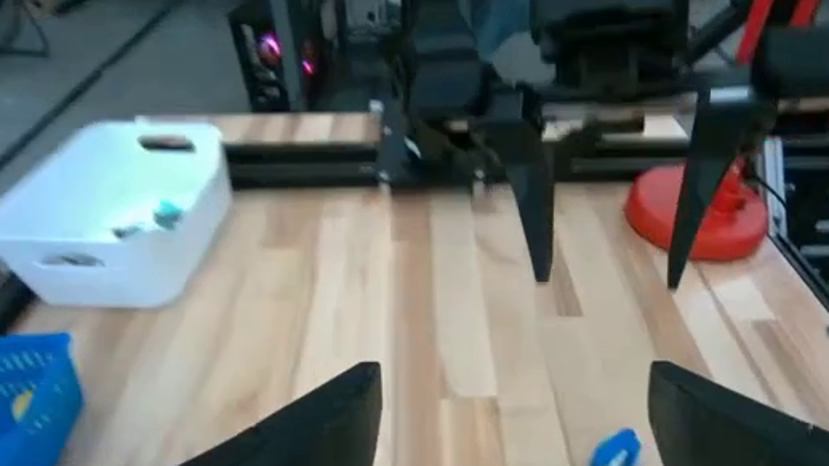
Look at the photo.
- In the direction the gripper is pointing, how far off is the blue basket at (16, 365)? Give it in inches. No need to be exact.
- 9 inches
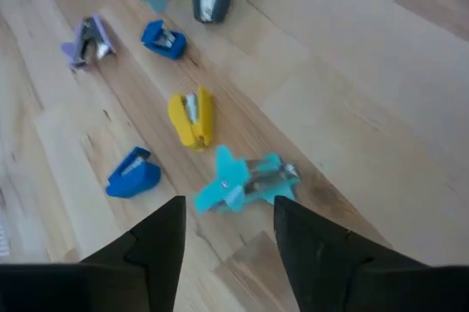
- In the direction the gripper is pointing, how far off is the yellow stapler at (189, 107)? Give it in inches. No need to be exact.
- 3 inches
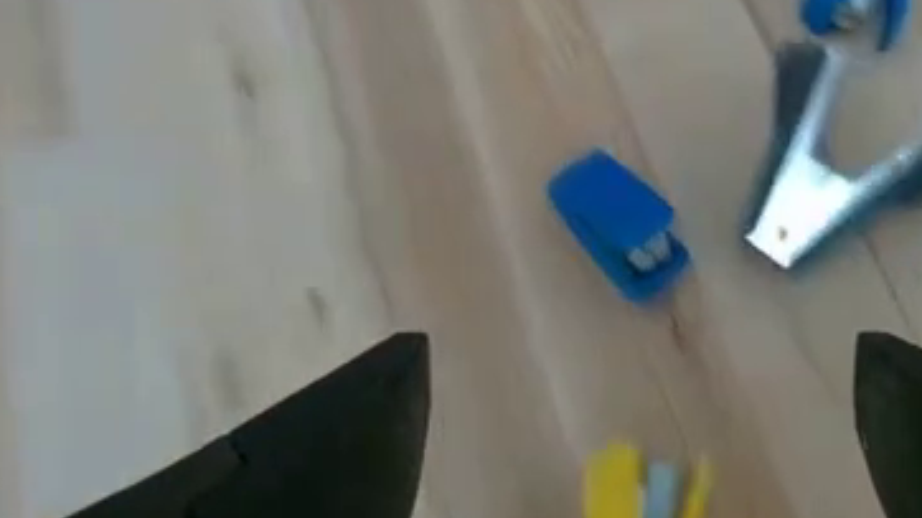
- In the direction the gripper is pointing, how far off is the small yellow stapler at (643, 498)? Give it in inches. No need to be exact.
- 2 inches
